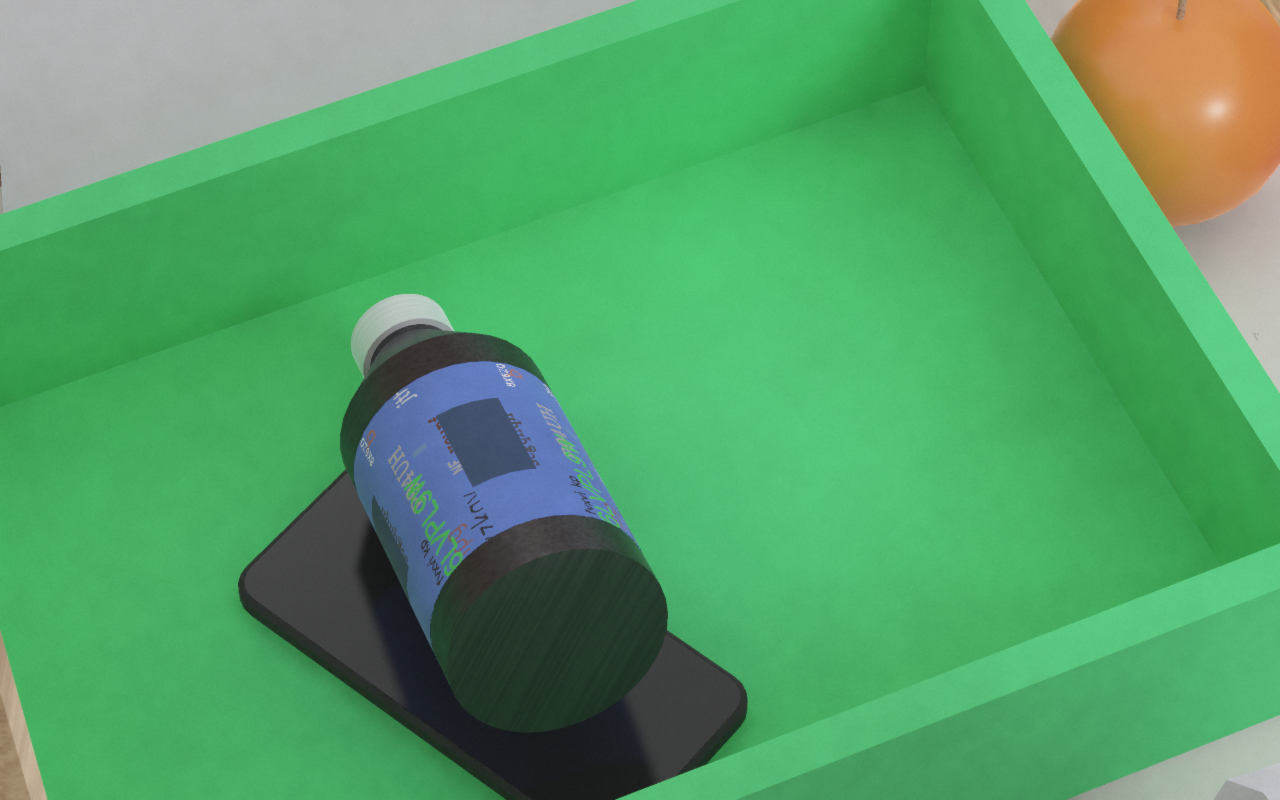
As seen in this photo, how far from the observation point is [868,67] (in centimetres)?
120.6

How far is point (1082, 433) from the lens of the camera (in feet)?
3.770

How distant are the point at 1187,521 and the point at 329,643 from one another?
254mm

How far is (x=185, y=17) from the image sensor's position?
1.249m

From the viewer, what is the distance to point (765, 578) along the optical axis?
112.1 centimetres

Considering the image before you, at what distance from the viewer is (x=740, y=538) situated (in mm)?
1129

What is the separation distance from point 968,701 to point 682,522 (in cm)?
14.6

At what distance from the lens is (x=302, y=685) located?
110.2 centimetres

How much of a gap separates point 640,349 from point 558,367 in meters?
0.026

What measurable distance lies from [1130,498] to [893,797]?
149 millimetres

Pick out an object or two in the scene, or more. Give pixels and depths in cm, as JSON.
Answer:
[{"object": "bottle", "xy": [496, 522], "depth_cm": 102.5}]

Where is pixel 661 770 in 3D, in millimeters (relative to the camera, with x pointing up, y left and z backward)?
(-103, -6, -1075)

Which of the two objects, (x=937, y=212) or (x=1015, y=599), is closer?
(x=1015, y=599)

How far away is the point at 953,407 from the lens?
1155mm

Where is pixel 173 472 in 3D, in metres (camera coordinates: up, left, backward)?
(-0.022, 0.139, -1.144)

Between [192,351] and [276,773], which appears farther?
[192,351]

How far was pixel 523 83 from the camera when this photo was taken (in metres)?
1.141
